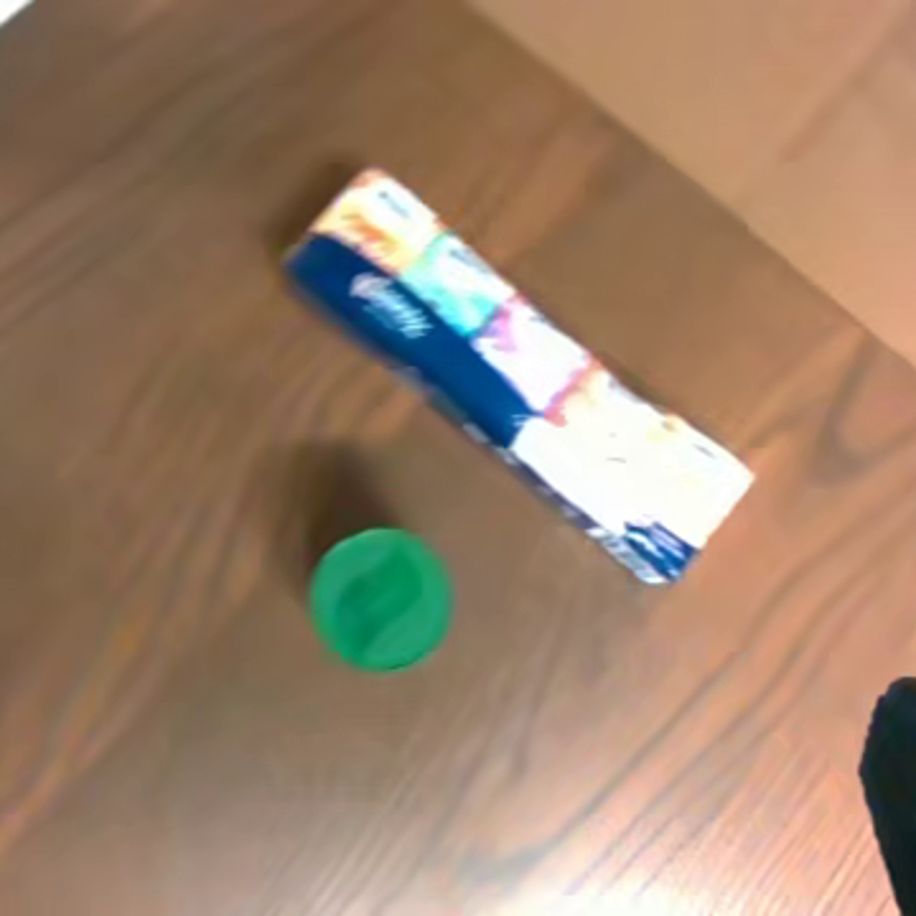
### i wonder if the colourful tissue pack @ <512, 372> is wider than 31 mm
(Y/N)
Y

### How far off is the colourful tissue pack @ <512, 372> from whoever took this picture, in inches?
17.0 in

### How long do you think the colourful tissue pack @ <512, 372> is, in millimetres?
268 mm

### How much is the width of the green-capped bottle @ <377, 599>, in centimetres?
6.7 cm

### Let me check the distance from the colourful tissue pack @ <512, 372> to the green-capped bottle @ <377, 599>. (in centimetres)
13.9 cm

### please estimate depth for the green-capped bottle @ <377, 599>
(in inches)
15.0 in

